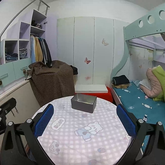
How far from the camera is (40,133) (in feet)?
0.209

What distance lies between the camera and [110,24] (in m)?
1.183

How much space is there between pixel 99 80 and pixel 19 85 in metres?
1.436

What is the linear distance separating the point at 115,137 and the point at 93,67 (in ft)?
4.600

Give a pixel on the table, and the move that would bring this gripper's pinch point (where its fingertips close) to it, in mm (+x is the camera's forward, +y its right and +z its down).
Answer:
(82, 133), offset (182, -6, 202)

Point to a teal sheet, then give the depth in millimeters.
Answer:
[148, 101], 854 millimeters

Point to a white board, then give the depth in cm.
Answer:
(91,90), 139.2 cm

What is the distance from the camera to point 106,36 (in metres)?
1.301

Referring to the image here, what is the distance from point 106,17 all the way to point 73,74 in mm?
1386

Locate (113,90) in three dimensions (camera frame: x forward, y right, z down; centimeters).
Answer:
(134.7, 57.3, 14.7)

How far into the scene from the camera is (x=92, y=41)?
4.474 ft

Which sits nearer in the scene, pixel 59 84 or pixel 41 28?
pixel 59 84

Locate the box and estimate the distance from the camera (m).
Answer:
(83, 104), 0.441 m

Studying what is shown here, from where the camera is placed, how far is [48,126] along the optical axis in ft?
1.114

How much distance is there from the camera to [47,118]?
0.289 feet

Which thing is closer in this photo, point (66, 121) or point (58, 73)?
point (66, 121)

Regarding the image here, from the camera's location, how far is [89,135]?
30.1 cm

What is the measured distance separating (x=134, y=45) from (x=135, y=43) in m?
0.058

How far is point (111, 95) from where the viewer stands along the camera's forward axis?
1353 mm

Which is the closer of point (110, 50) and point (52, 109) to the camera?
point (52, 109)

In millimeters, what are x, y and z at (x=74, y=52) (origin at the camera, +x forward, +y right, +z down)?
(1475, -165, -588)
